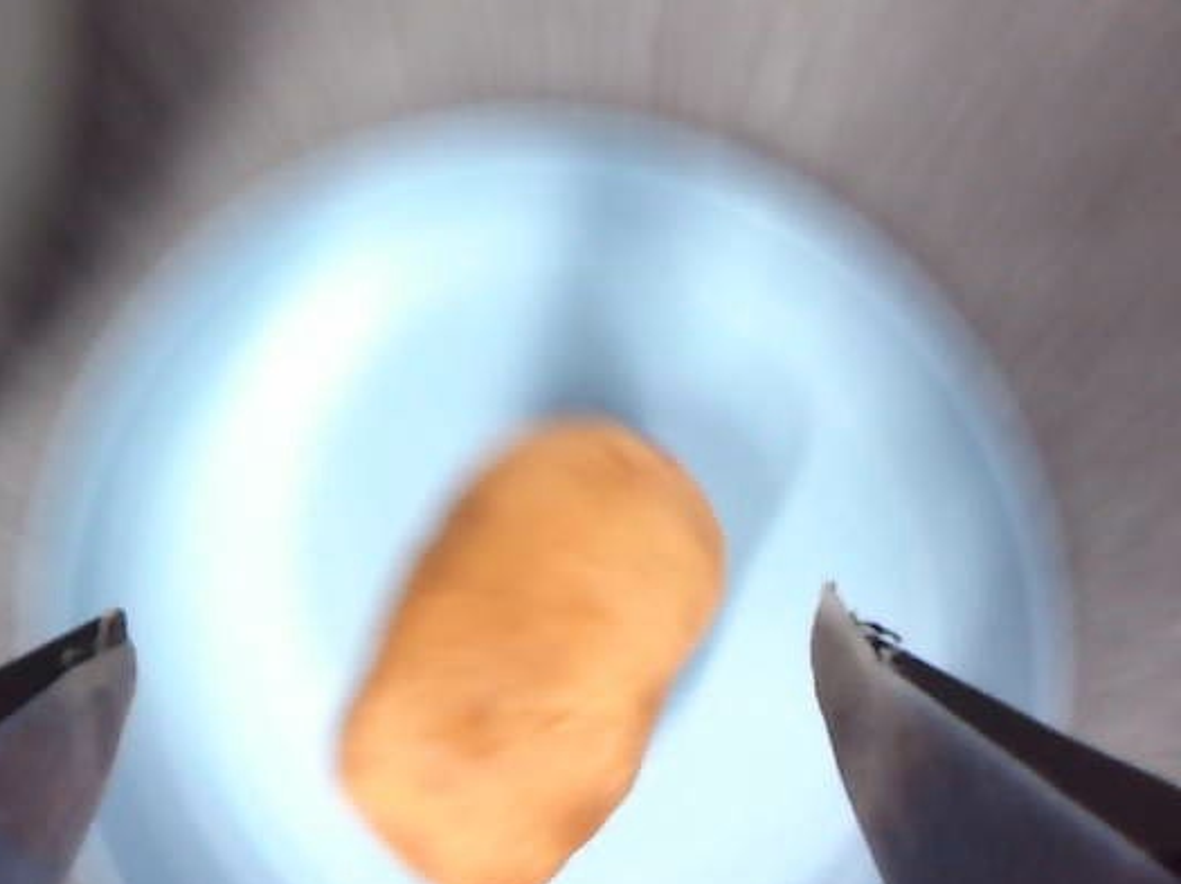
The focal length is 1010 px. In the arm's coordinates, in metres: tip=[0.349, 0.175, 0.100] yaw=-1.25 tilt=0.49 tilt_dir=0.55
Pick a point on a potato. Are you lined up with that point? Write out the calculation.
Potato: at (563, 592)
Where the gripper would land: (500, 621)
Gap right in the image ≈ 0.010 m
Gap up in the image ≈ 0.005 m
Image right, in the arm's axes = (cos(yaw), sin(yaw)) = (cos(-1.25), sin(-1.25)) = (0.315, -0.949)
Image up, in the arm's axes = (-sin(yaw), cos(yaw)) = (0.949, 0.315)
Move = gap right · image right + gap up · image up = 0.010 · (0.315, -0.949) + 0.005 · (0.949, 0.315) = (0.008, -0.008) m
New position = tip + move = (0.349, 0.175) + (0.008, -0.008) = (0.357, 0.167) m
Length of the move = √(0.008² + (-0.008)²) = 0.011 m
Lined up (within 0.02 m)? 0.011 < 0.02, so yes
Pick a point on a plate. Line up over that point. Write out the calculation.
Plate: at (448, 282)
Where the gripper would land: (500, 621)
Gap right in the image ≈ -0.016 m
Gap up in the image ≈ 0.069 m
Image right, in the arm's axes = (cos(yaw), sin(yaw)) = (cos(-1.25), sin(-1.25)) = (0.315, -0.949)
Image up, in the arm's axes = (-sin(yaw), cos(yaw)) = (0.949, 0.315)
Move = gap right · image right + gap up · image up = -0.016 · (0.315, -0.949) + 0.069 · (0.949, 0.315) = (0.060, 0.037) m
New position = tip + move = (0.349, 0.175) + (0.060, 0.037) = (0.409, 0.212) m
Length of the move = √(0.060² + 0.037²) = 0.070 m
Lined up to begin with (within 0.02 m)? 0.070 ≥ 0.02, so no
